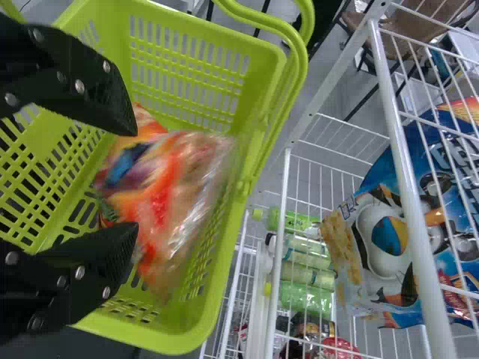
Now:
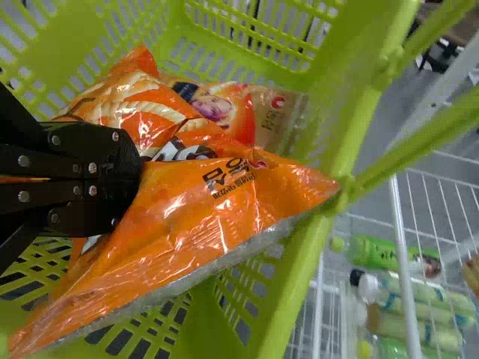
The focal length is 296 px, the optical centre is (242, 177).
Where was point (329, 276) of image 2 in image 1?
[250, 239]
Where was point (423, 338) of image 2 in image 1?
[309, 280]
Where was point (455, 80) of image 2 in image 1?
[321, 99]
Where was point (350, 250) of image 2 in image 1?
[267, 219]
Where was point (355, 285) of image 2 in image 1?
[267, 244]
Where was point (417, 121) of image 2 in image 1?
[302, 124]
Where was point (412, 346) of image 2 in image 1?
[275, 267]
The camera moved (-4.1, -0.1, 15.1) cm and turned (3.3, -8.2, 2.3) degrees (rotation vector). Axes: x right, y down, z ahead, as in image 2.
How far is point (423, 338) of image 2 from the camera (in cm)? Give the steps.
Same point in image 1: (309, 280)
Lens distortion: small
Without the rotation = (309, 280) rotated by (-3.3, 8.2, -2.3) degrees = (362, 301)
Parallax in x = 362 - 423 = -61 px
Pixels from centre = 362 - 242 = 120 px
Depth = (focal length * move right - pixels from centre * move ahead) / parallax = (296 * (-4.1) - 120 * 15.1) / (-61) = (-1213.6 - 1812) / (-61) = -3025.6 / (-61) = 49.6 cm
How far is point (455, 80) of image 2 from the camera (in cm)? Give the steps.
Same point in image 1: (321, 99)
Lens distortion: small
Without the rotation = (321, 99) rotated by (-3.3, 8.2, -2.3) degrees = (364, 110)
Parallax in x = 364 - 455 = -91 px
Pixels from centre = 364 - 242 = 122 px
Depth = (focal length * move right - pixels from centre * move ahead) / parallax = (296 * (-4.1) - 122 * 15.1) / (-91) = (-1213.6 - 1842.2) / (-91) = -3055.8 / (-91) = 33.6 cm
